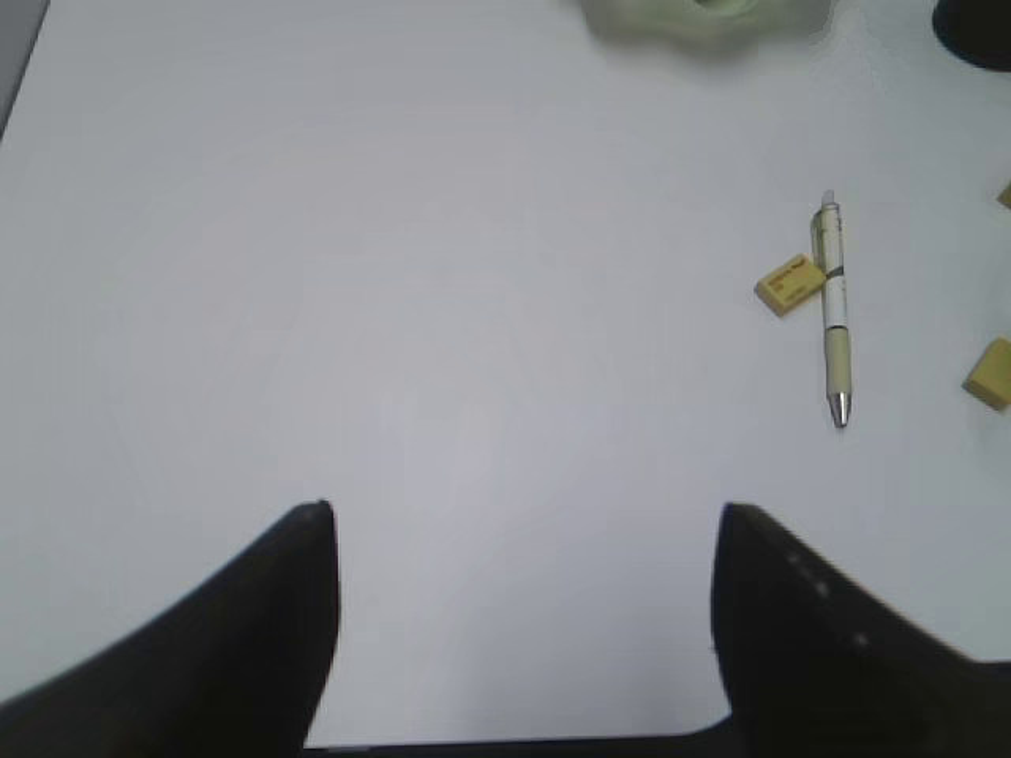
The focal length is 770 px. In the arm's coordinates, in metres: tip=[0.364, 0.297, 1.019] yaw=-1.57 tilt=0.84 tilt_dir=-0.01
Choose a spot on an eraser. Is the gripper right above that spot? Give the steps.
Eraser: pixel (795, 280)
Spot straight below the gripper: (498, 686)
Offset right in the image: about 0.156 m
Offset up in the image: about 0.204 m
Image right, in the arm's axes = (cos(yaw), sin(yaw)) = (cos(-1.57), sin(-1.57)) = (0.001, -1.000)
Image up, in the arm's axes = (-sin(yaw), cos(yaw)) = (1.000, 0.001)
Move = offset right * image right + offset up * image up = 0.156 * (0.001, -1.000) + 0.204 * (1.000, 0.001) = (0.204, -0.156) m
Goal = tip + move = (0.364, 0.297) + (0.204, -0.156) = (0.568, 0.141) m
Distance to move = sqrt(0.204^2 + (-0.156)^2) = 0.257 m
Lined up (within 0.02 m)? 0.257 >= 0.02, so no
